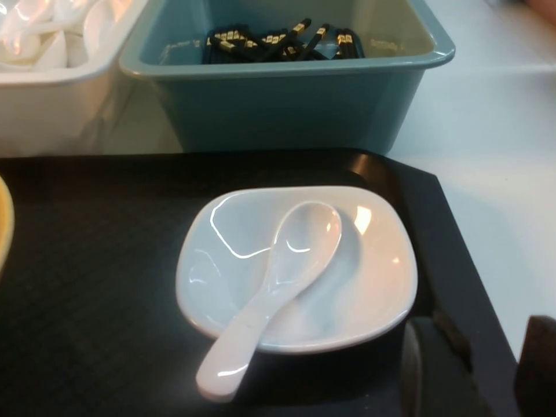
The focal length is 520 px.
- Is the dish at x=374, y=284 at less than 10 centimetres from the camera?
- no
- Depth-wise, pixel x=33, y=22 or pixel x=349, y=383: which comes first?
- Pixel x=349, y=383, by the look of it.
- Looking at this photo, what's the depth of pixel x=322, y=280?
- Depth: 29.2 centimetres.
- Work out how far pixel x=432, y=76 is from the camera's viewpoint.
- Around 54.7 centimetres.
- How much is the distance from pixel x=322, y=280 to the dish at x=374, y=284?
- approx 2.9 centimetres
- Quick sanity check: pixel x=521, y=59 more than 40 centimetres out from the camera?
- yes
